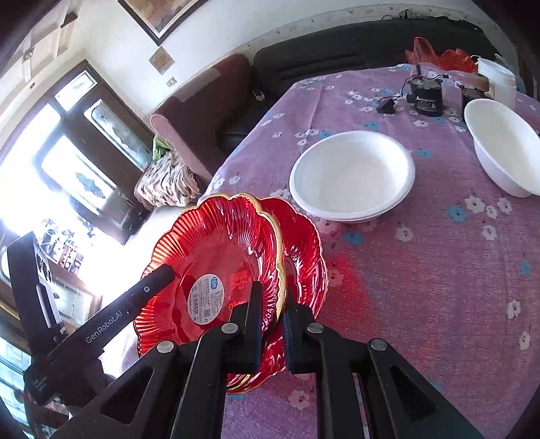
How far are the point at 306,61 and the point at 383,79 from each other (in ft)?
3.383

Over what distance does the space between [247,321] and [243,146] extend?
375 millimetres

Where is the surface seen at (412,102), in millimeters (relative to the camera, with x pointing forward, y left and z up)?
(236, -253, 224)

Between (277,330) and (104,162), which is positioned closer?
(277,330)

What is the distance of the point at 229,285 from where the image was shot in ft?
0.541

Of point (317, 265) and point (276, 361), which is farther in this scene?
point (317, 265)

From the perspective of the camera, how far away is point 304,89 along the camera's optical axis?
45.5 cm

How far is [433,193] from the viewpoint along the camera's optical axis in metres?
0.168

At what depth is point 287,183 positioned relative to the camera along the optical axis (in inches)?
10.98

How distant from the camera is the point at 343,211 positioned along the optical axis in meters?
0.206

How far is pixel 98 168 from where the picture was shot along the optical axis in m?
2.054

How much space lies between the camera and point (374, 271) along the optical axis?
16.6cm

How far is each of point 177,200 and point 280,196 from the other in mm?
1787

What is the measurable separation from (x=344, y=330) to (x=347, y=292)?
1.36 inches

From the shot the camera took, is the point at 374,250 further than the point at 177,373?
Yes

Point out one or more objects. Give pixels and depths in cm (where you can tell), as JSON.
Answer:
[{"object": "shallow bowl", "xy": [353, 175], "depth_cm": 23.1}, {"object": "deeper bowl", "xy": [502, 152]}, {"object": "tablecloth", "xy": [438, 270], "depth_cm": 13.4}, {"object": "battery pack", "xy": [427, 97]}]

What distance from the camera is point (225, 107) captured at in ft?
4.098

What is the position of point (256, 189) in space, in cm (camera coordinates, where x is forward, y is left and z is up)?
(29.6, 1.4, 6.3)
